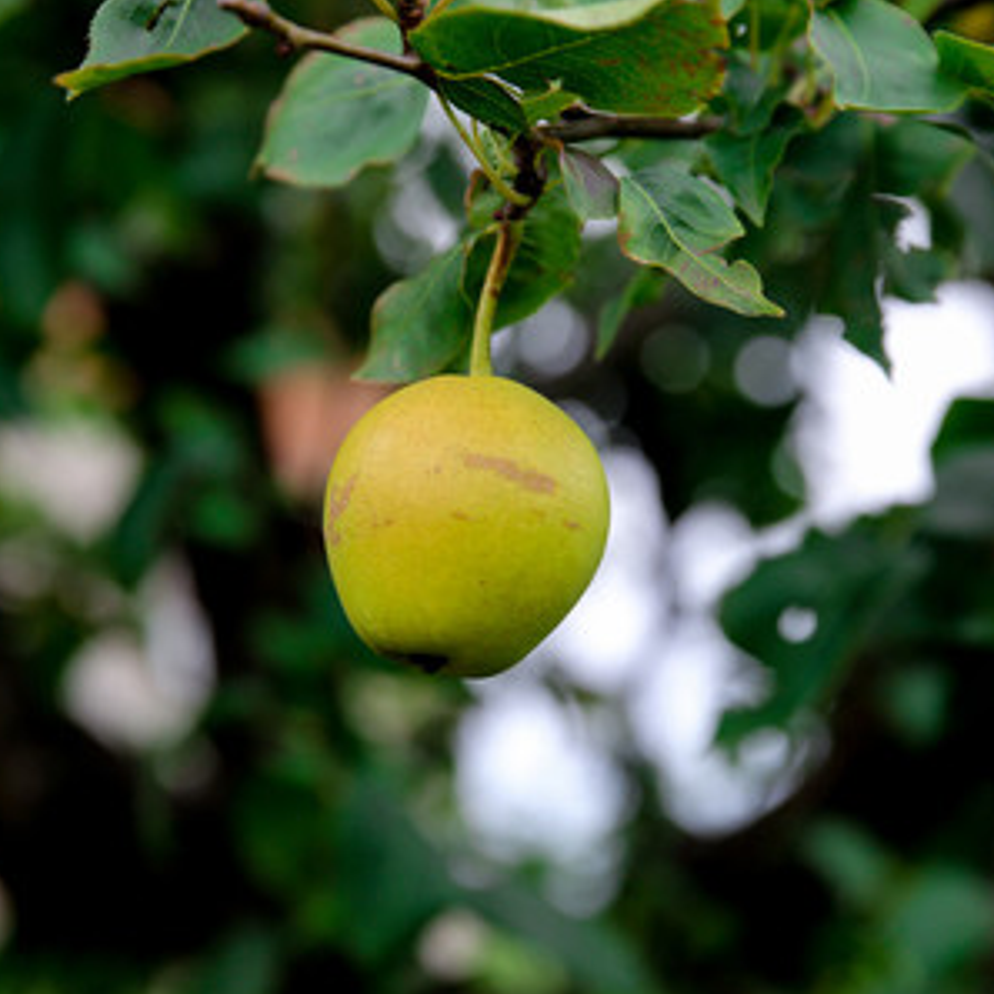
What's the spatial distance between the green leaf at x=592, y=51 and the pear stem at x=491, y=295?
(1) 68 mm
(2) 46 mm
(1) 68 mm
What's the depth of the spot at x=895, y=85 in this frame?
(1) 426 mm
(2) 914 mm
(1) 426 mm
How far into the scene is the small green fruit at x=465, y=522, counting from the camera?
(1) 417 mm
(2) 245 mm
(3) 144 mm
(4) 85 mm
(1) 417 mm
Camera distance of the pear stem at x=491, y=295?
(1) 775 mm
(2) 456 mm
(2) 456 mm
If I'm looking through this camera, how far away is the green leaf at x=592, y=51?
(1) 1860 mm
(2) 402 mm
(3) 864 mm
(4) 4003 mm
(2) 402 mm
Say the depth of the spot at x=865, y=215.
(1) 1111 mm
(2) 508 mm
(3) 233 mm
(2) 508 mm
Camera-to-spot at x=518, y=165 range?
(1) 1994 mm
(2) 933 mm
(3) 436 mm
(3) 436 mm
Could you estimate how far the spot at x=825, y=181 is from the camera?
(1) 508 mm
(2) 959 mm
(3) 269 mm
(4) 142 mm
(1) 508 mm
